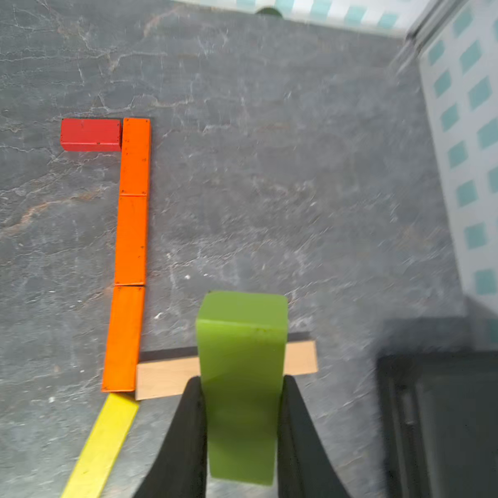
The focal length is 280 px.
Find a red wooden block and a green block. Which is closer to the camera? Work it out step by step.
Red wooden block: at (85, 135), depth ≈ 31.3 cm
Green block: at (243, 322), depth ≈ 7.5 cm
Depths: 7.5 < 31.3
Closer to the camera: green block
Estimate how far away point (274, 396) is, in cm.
8.4
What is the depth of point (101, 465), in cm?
24.7
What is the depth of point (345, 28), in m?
0.451
